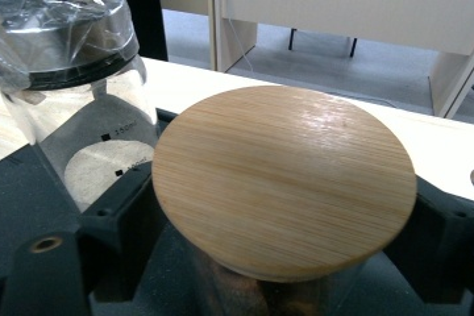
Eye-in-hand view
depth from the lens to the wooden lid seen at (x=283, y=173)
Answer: Roughly 6.0 centimetres.
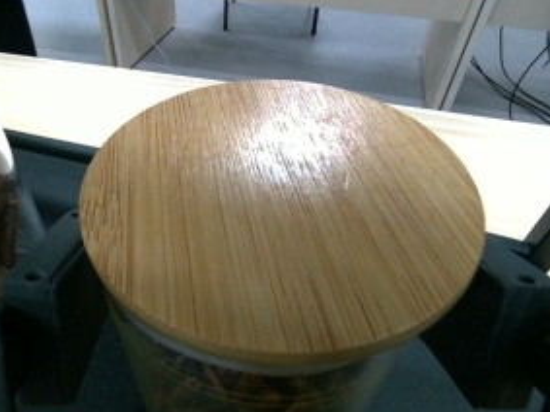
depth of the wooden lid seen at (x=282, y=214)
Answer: Roughly 5.7 centimetres.
